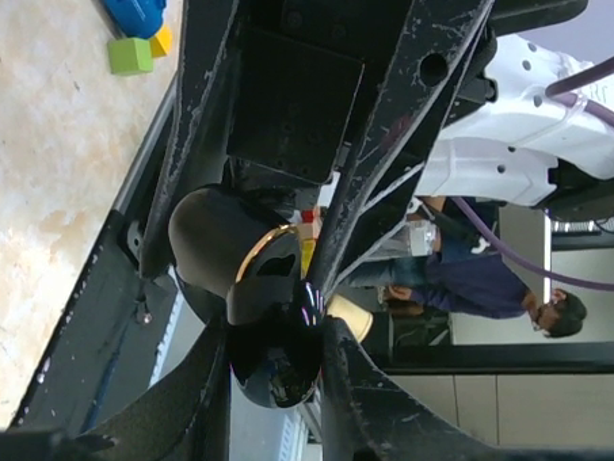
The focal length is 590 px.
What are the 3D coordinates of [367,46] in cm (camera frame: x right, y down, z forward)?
(1.8, -5.6, 18.1)

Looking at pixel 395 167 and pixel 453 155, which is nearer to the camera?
pixel 395 167

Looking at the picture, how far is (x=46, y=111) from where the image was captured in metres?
0.393

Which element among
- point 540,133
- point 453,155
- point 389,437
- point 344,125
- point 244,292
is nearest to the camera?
point 389,437

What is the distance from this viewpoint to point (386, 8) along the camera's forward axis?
0.581ft

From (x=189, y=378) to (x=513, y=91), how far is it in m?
0.304

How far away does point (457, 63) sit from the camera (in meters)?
0.168

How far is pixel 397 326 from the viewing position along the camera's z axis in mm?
4415

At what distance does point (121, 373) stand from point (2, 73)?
9.02 inches

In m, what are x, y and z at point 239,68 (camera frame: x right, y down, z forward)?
(-0.021, -0.049, 0.179)

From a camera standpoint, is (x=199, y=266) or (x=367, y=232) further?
(x=367, y=232)

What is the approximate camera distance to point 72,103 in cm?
42.1

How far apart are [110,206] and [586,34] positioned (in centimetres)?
60.4

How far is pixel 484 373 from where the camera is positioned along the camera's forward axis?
4304mm

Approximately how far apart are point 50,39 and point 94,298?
0.185 m

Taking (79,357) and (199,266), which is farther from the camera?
(79,357)

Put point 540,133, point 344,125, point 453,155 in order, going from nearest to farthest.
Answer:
point 344,125 < point 540,133 < point 453,155

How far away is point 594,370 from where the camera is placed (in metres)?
4.217

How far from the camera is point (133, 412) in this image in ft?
0.283

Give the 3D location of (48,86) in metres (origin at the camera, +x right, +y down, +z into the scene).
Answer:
(-0.178, -0.099, 0.396)

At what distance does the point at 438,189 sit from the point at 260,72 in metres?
0.322

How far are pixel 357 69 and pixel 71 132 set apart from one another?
0.300m

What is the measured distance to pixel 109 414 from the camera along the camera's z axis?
0.424m
